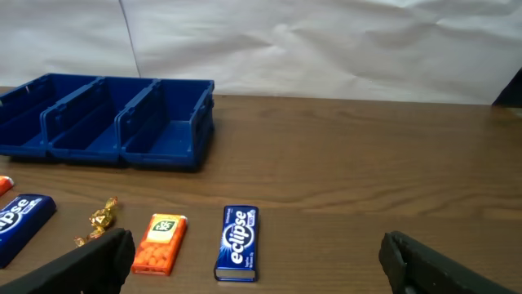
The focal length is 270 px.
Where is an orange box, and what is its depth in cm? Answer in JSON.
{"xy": [160, 244], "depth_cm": 26.5}
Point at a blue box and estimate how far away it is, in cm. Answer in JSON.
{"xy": [236, 264], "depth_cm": 24.3}
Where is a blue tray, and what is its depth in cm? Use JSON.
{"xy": [84, 118], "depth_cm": 41.1}
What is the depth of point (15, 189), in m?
0.342
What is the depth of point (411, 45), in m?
0.531
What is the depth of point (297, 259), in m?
0.272
